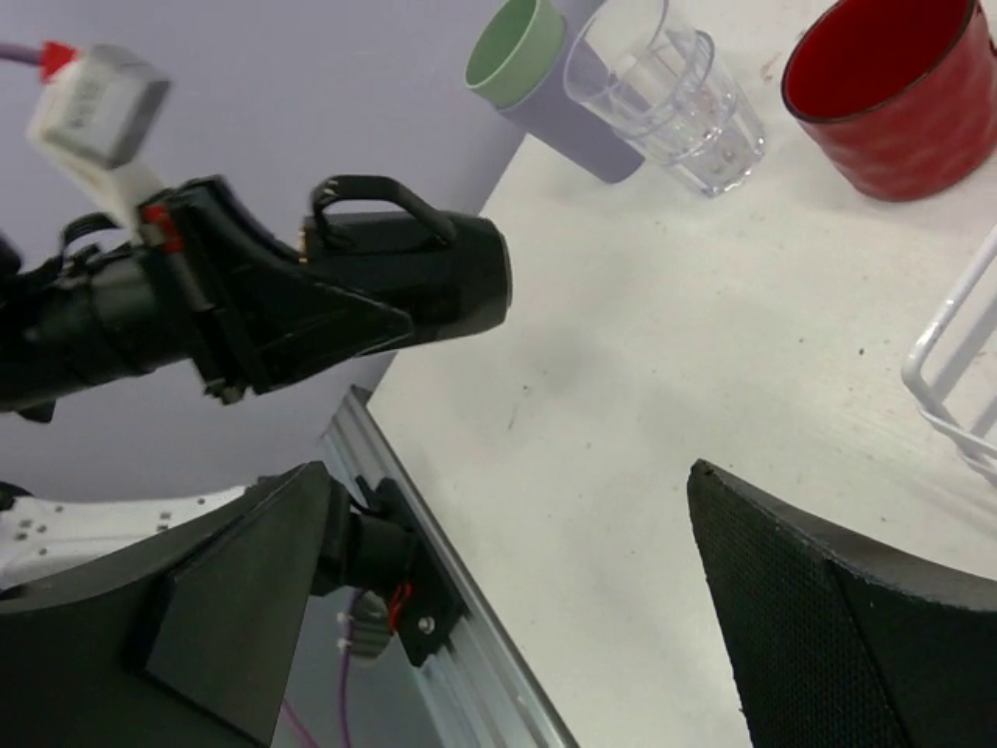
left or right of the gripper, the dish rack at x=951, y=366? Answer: With respect to the fingers, the dish rack is located on the right.
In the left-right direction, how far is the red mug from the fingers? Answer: The lateral offset of the red mug from the gripper fingertips is 0.222 m to the right.
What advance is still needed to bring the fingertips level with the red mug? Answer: In the pointing direction, the distance still to close between the jaws and the red mug is 0.282 m.
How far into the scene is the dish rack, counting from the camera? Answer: The dish rack lies at roughly 0.206 m from the camera.
